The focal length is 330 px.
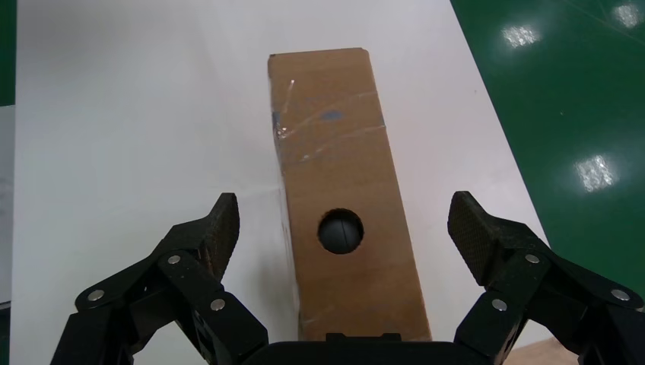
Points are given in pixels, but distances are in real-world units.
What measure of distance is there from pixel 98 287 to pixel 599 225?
47.9 cm

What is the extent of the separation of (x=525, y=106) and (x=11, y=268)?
0.607m

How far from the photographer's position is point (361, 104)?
0.501 feet

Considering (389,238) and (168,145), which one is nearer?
(389,238)

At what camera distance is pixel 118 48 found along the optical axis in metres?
0.409

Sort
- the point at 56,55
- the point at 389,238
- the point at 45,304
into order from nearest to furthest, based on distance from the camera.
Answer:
the point at 389,238, the point at 45,304, the point at 56,55

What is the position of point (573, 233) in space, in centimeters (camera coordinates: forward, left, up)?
(37.7, -28.6, -5.4)

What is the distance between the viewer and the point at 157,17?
42.3 cm

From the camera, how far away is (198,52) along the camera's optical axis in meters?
0.413

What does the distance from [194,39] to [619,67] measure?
1.836ft

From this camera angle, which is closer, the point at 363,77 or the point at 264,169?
the point at 363,77

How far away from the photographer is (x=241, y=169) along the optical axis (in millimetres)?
376

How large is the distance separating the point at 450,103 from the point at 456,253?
185mm

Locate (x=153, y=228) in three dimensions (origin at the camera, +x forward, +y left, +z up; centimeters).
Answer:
(35.4, 18.4, -4.5)

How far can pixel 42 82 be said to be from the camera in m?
0.392

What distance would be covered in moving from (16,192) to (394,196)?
1.382 feet

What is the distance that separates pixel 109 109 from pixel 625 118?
63.7cm

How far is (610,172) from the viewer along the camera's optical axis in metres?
0.398

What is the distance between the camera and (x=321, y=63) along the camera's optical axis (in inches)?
6.19

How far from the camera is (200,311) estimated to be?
7.9cm

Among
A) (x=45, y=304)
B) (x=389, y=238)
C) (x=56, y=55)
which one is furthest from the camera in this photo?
(x=56, y=55)

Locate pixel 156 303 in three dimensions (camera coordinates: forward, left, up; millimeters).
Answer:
(94, 48, -33)

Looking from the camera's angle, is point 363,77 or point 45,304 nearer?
point 363,77
